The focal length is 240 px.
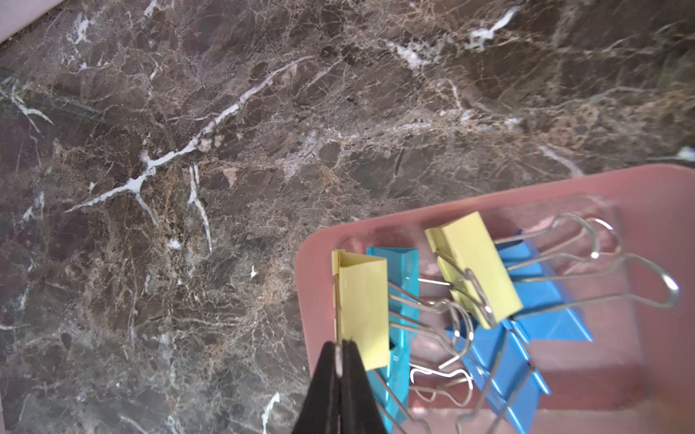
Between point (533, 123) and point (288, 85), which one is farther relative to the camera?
point (288, 85)

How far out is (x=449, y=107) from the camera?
6.07 inches

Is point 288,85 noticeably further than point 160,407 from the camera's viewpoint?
No

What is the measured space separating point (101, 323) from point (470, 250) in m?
0.333

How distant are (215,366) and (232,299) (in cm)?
5.7

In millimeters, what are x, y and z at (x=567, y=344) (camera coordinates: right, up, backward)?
(130, -69, -138)

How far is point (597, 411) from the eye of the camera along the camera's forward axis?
0.443 feet

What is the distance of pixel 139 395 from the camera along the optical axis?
226 mm

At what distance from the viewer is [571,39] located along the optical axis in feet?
0.449

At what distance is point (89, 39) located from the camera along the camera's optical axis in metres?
0.240

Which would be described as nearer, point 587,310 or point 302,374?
point 587,310

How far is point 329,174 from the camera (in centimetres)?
17.5

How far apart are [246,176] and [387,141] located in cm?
11.1

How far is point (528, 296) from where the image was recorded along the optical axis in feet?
0.419

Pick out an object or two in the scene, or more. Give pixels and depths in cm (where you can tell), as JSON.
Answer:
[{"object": "dusty-pink storage box", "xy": [646, 180]}, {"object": "yellow clip", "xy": [362, 308], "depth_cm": 11.0}]

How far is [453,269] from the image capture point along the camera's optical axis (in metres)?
0.127

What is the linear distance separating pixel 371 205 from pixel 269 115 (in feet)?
0.337

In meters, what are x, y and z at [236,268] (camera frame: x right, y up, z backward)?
(-0.083, -0.040, -0.197)
